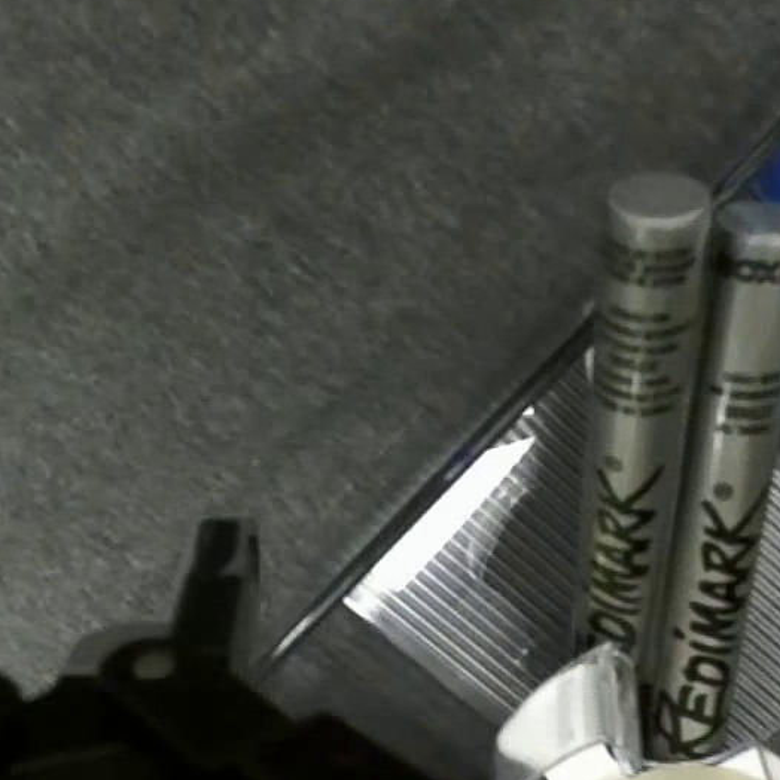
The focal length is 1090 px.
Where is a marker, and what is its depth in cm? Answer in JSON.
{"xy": [762, 235], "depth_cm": 17.9}
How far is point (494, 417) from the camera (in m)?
0.247
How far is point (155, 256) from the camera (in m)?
0.238
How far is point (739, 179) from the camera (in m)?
0.225
